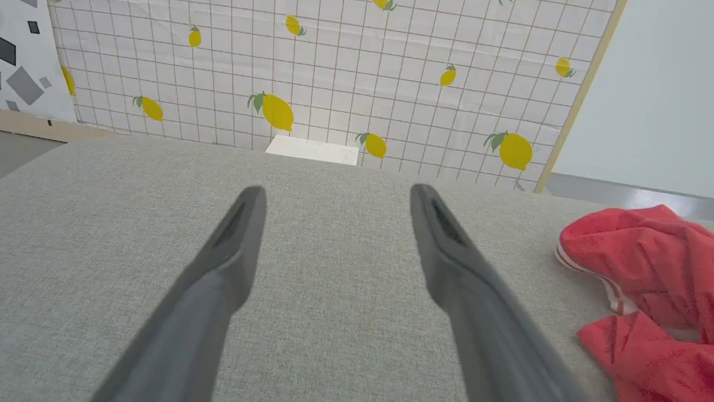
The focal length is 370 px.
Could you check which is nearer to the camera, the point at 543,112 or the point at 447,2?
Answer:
the point at 447,2
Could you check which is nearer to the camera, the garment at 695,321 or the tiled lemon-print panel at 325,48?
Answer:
the garment
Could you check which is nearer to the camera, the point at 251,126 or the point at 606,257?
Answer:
the point at 606,257
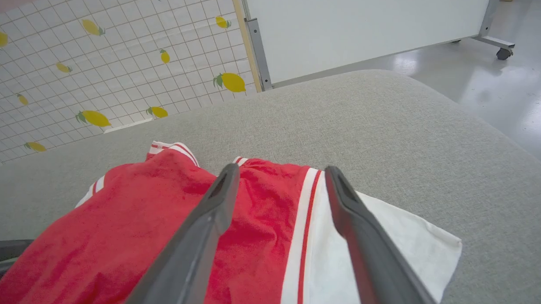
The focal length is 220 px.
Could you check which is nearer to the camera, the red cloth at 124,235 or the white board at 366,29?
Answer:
the red cloth
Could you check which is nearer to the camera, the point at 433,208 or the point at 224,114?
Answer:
the point at 433,208
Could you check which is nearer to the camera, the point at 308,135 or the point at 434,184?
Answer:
the point at 434,184
